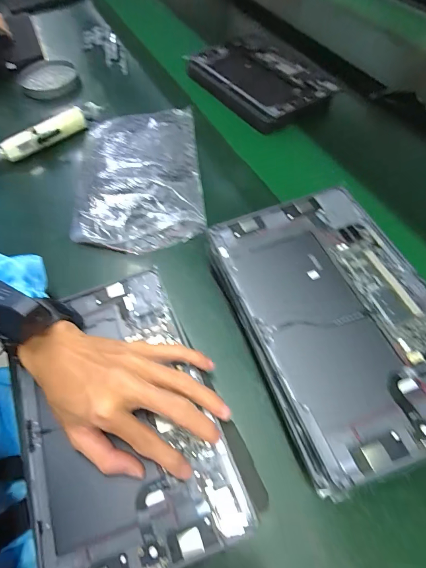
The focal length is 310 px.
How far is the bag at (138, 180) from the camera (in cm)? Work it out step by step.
Opposite edges: (138, 113), (138, 254)
Physical span ~ 20.8 cm
Apparent span = 254 - 113 = 141 px
Depth = focal length * physical span / apparent span = 310 * 20.8 / 141 = 45.7 cm
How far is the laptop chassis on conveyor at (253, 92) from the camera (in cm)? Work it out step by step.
Opposite edges: (186, 59), (339, 90)
Physical span ~ 28.9 cm
Apparent span = sqrt((339 - 186)**2 + (90 - 59)**2) = 156 px
Depth = focal length * physical span / apparent span = 310 * 28.9 / 156 = 57.4 cm
